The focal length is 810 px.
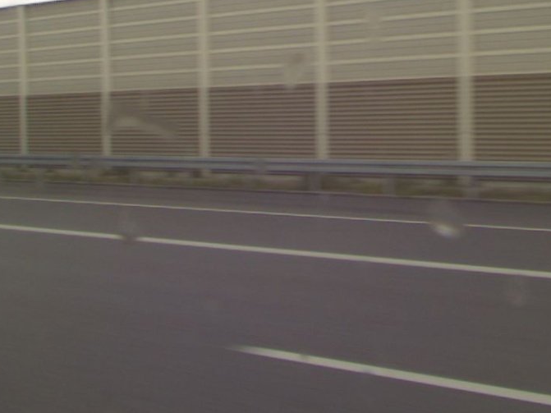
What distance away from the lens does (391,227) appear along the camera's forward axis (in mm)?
12346

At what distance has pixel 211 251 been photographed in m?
10.2

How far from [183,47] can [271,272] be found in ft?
54.1

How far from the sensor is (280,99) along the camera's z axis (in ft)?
72.2

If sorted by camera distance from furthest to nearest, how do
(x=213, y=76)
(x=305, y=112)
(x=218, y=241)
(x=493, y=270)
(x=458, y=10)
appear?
(x=213, y=76) → (x=305, y=112) → (x=458, y=10) → (x=218, y=241) → (x=493, y=270)

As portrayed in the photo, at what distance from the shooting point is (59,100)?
2690cm

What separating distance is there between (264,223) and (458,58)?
8.61 metres

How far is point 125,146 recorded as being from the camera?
83.5 ft

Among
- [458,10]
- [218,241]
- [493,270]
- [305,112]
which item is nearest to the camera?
[493,270]

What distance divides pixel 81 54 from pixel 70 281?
19.5m

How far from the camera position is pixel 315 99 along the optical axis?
21.4 metres

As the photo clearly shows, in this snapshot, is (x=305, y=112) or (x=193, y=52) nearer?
(x=305, y=112)

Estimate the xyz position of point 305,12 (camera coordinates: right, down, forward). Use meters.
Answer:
(0.82, -5.06, 21.52)

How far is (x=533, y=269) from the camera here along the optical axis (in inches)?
343

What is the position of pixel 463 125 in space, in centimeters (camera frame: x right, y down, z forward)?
(453, -189, 1922)

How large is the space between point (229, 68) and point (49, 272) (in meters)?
15.1

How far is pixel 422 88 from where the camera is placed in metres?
19.6

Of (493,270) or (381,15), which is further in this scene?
(381,15)

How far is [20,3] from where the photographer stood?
1085 inches

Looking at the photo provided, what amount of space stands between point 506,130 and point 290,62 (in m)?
6.34

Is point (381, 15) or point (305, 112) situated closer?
point (381, 15)

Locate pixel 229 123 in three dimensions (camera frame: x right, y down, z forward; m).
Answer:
(-1.31, -2.29, 23.06)

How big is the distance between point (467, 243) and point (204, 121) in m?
14.1
